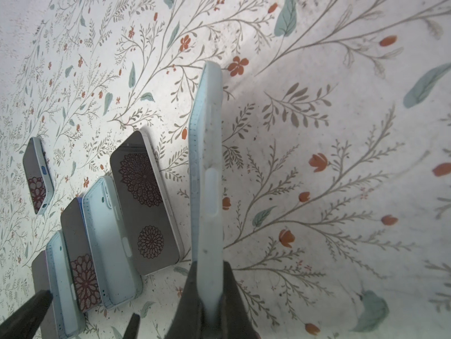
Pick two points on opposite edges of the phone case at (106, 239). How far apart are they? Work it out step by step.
Physical size ≈ 15.1 cm
Endpoints: (91, 186), (124, 301)
Size in pixels = √((124 − 91)² + (301 − 186)²) = 120 px
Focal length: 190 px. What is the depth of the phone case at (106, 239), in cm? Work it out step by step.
Distance from the camera = focal length × physical size ÷ size in pixels = 190 × 15.1 ÷ 120 = 23.9 cm
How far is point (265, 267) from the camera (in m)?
0.149
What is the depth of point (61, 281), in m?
0.293
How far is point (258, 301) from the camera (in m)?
0.150
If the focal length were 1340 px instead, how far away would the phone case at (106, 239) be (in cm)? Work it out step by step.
Distance from the camera = focal length × physical size ÷ size in pixels = 1340 × 15.1 ÷ 120 = 168.6 cm
